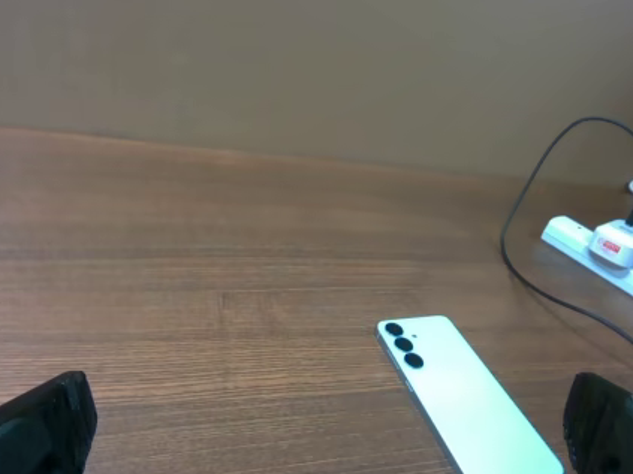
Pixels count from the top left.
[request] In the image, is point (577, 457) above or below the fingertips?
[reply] below
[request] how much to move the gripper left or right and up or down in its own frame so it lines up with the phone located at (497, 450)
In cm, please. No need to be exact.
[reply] right by 10 cm, down by 19 cm
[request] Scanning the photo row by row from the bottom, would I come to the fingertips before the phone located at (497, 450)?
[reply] no
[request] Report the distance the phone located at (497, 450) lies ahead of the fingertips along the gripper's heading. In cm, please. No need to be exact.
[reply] ~14 cm
